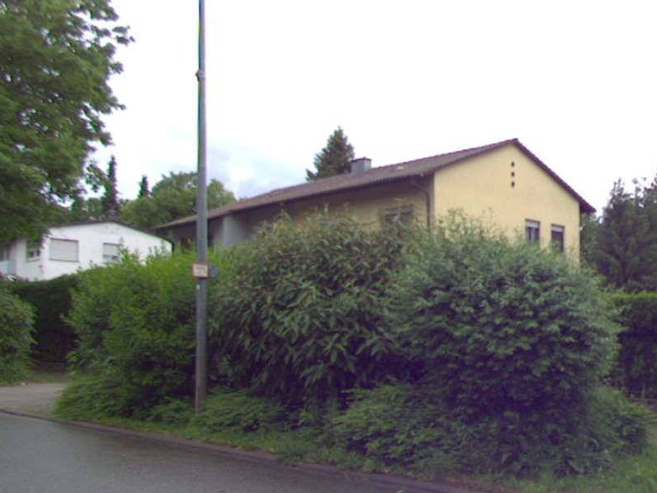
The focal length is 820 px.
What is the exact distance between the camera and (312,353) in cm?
983

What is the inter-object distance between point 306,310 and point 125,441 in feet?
12.2

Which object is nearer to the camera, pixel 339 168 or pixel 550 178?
pixel 550 178

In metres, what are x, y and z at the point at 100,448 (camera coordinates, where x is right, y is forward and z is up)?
(-3.59, 14.07, -3.18)

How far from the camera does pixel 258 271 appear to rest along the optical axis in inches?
471

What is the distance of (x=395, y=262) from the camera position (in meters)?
10.8

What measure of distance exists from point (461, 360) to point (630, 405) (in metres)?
2.44

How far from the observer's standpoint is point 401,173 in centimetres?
3661

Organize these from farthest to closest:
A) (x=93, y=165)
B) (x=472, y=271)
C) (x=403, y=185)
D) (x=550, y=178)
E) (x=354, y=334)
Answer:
(x=550, y=178) → (x=403, y=185) → (x=93, y=165) → (x=354, y=334) → (x=472, y=271)

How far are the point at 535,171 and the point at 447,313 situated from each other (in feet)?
98.6

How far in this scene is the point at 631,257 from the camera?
2220 inches

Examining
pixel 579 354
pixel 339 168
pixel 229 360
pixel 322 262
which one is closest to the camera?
pixel 579 354

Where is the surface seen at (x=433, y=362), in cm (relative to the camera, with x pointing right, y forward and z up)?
(117, 903, -126)

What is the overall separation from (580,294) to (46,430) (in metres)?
9.19

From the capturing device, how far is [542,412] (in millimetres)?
7985

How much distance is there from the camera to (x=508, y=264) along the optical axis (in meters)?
8.50

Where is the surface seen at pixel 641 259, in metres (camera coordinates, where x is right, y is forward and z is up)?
(22.71, 56.75, -0.84)

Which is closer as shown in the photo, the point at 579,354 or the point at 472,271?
the point at 579,354

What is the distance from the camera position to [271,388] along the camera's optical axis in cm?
1142

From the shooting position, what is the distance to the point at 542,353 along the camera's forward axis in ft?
25.4

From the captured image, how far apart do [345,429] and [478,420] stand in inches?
75.3

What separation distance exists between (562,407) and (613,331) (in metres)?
0.94

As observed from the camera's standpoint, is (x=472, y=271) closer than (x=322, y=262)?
Yes
